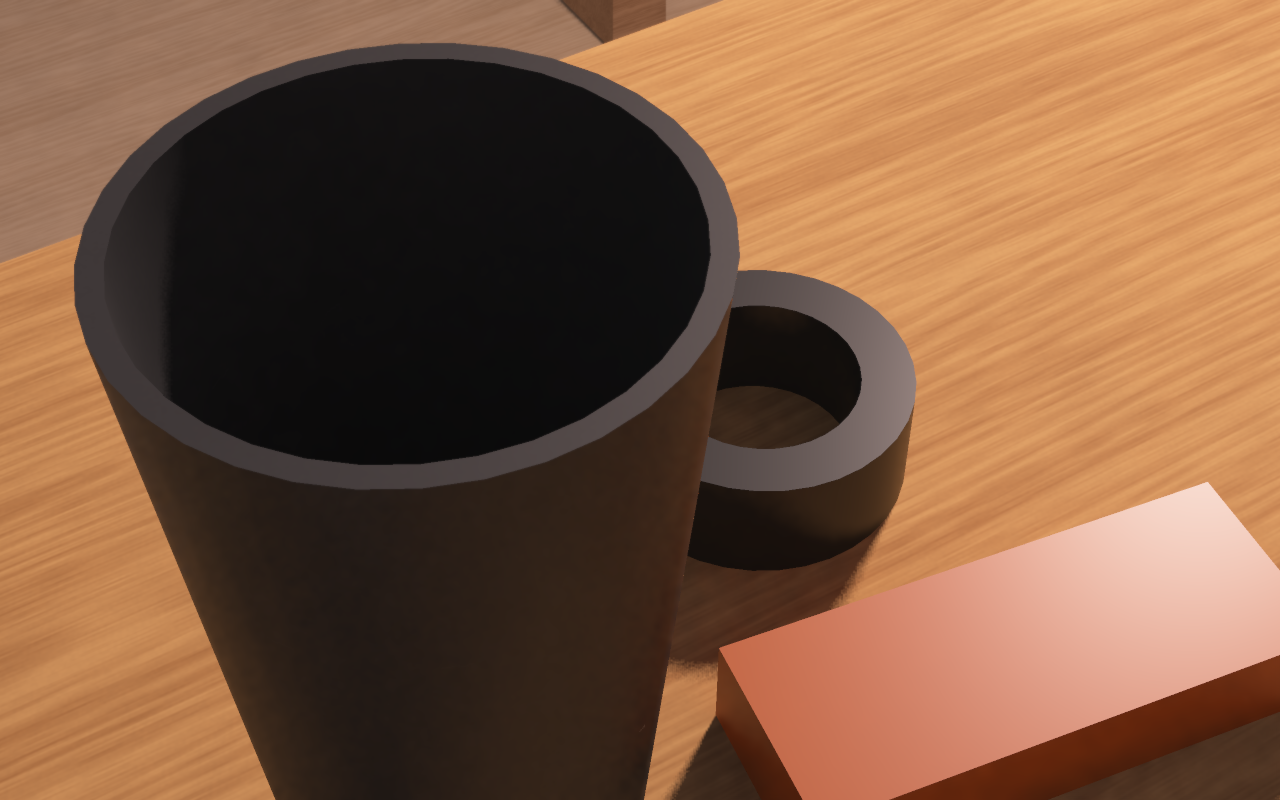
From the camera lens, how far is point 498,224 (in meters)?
0.248

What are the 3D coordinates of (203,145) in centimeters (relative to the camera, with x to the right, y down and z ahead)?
(-4.8, -2.8, 22.7)

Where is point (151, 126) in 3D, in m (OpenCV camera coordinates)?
(-0.405, -0.227, 1.701)

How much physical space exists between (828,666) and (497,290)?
0.077m

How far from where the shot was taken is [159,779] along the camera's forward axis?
0.296 metres

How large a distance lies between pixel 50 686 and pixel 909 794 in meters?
0.129

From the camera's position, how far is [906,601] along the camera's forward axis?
0.978 feet

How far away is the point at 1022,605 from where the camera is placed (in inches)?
11.72

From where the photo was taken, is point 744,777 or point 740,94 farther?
point 740,94

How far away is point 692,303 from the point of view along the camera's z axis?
8.82 inches

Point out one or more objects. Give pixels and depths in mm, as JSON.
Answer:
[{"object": "cup", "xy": [422, 336], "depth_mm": 260}]

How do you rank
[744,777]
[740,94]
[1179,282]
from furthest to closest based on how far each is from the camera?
[740,94], [1179,282], [744,777]

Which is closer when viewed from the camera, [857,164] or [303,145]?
[303,145]

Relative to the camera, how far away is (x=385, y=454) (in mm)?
271

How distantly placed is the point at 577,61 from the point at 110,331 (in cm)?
22.4

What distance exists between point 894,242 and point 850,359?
0.051 m

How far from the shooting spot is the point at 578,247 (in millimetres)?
244

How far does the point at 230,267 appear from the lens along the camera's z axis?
0.238 metres
